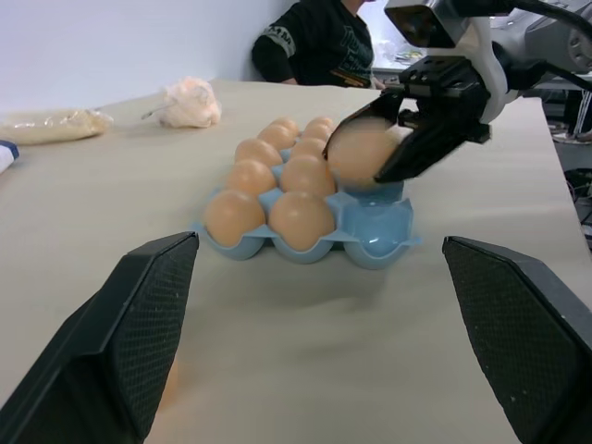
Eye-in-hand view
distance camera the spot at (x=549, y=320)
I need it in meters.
0.062 m
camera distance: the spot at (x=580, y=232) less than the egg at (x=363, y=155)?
nope
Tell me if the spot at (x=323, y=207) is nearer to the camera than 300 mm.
yep
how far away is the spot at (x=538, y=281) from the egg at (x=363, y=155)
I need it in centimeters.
17.8 cm
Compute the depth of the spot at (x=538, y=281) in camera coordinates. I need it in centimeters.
6.9 cm
